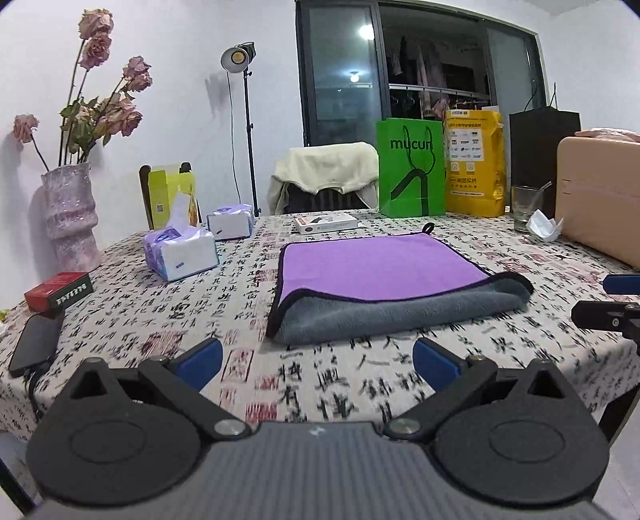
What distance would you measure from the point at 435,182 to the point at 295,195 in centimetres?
92.8

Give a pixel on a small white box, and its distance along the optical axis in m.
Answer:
(326, 223), 0.660 m

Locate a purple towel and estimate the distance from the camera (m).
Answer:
[380,266], 0.427 m

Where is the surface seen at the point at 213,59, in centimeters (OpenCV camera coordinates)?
(-71.2, -140.0, 157.8)

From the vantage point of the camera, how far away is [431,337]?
0.26 m

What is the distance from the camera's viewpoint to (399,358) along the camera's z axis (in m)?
0.24

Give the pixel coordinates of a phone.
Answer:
[36,344]

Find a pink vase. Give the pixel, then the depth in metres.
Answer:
(72,216), 0.458 metres

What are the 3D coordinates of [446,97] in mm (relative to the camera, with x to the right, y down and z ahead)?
(1416, -1863, 2719)

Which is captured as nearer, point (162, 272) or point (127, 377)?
point (127, 377)

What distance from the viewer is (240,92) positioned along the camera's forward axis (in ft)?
5.56

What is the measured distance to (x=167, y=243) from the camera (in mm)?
414

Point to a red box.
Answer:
(58, 294)

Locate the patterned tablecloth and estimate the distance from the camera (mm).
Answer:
(200,316), 324 mm

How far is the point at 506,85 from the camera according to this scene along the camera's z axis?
197.1 cm

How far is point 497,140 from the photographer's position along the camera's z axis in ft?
2.25

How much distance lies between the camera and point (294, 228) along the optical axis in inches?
28.60

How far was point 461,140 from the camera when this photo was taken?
2.342 feet

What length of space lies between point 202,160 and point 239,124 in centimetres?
43.1

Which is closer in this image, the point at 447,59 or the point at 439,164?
the point at 439,164

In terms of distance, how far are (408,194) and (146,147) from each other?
3.157 ft

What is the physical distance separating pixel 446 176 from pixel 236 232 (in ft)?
1.99
